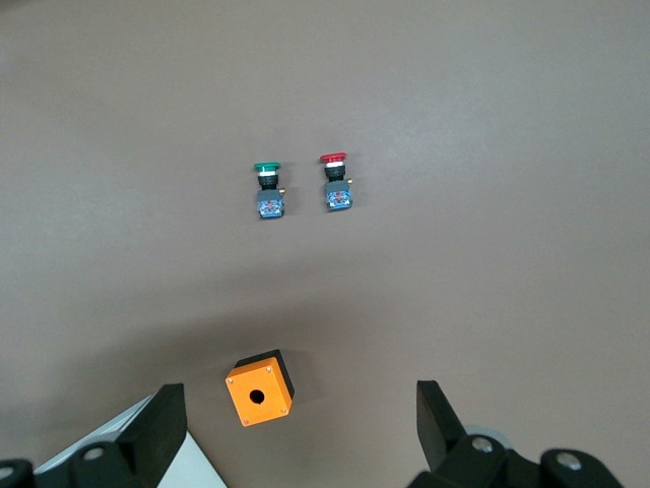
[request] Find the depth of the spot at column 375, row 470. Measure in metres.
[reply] 0.634
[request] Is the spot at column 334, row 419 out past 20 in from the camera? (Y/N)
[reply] Y
